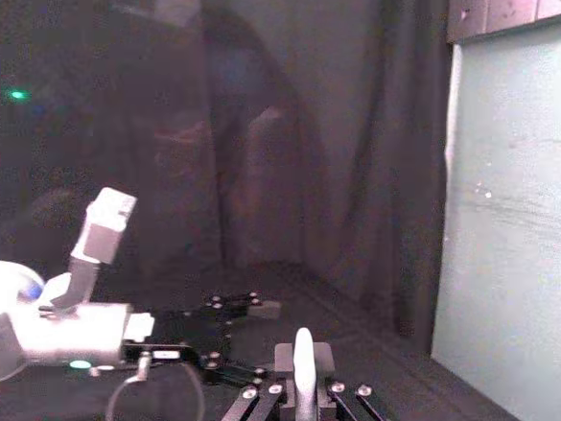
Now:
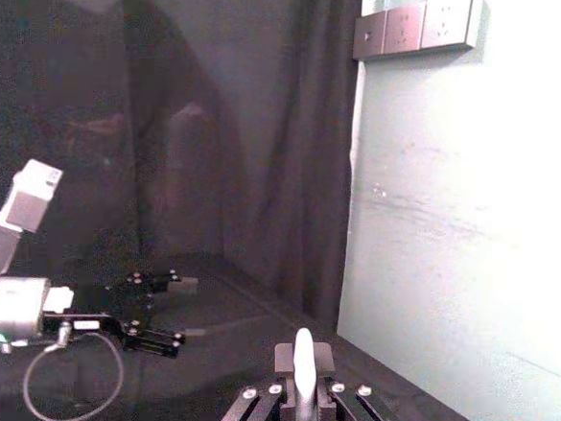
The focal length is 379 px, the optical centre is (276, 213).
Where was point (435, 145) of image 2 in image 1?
[557, 136]
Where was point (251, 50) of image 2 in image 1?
[331, 45]
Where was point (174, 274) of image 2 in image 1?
[254, 297]
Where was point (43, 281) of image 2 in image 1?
[125, 307]
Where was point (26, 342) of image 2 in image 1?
[112, 367]
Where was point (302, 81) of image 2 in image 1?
[388, 73]
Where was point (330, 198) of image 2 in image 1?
[422, 200]
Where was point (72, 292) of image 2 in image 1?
[153, 319]
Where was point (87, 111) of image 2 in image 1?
[170, 124]
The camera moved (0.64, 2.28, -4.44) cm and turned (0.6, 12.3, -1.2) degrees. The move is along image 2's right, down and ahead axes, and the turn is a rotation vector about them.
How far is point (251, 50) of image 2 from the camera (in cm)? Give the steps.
In image 1: (331, 45)
Lens distortion: small
Without the rotation = (331, 45) rotated by (-0.6, -12.3, 1.2) degrees = (253, 52)
Disparity in x = 253 - 251 = 2 px, too small to triangulate
Depth ≈ 78.9 cm
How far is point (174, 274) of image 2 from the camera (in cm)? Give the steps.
In image 1: (254, 297)
Lens distortion: small
Without the rotation = (254, 297) rotated by (-0.6, -12.3, 1.2) degrees = (168, 303)
Disparity in y = 303 - 274 = 29 px
Pixels from centre = 303 - 213 = 90 px
Depth = (focal length × move down - pixels from centre × move ahead) / disparity = (379 × 2.28 - 90 × (-4.44)) / 29 = (864.12 - (-399.6)) / 29 = 1263.72 / 29 = 43.6 cm
